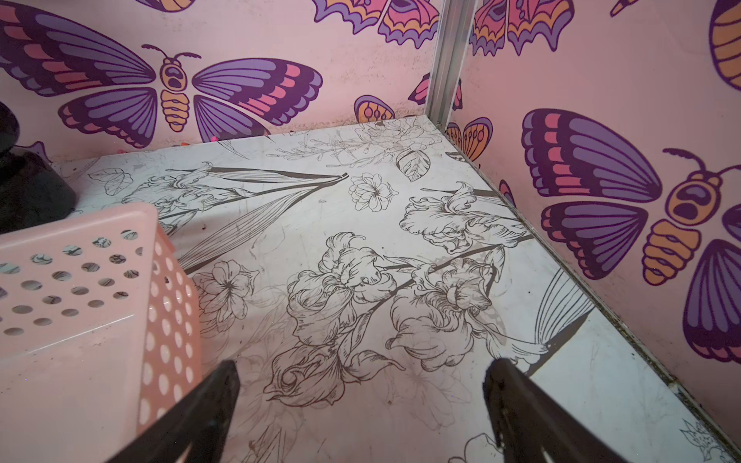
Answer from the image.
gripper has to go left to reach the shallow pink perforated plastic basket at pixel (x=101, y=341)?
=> Yes
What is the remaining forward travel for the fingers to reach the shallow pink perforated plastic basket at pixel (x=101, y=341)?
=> About 69 mm
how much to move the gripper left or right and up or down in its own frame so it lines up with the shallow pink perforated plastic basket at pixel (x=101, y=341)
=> Left: 190 mm and down: 64 mm
